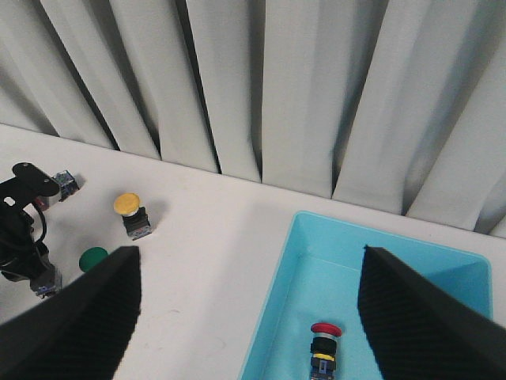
- camera fixed. does the red-capped button at column 330, row 328 move left or right to get centred horizontally?
- Left.
- left or right: which way should the yellow button at column 127, row 203 move to be centred horizontally in the shot?
- Right.
- Is the measured width of the yellow button at column 127, row 203 below 2 inches? Reply YES or NO.
- YES.
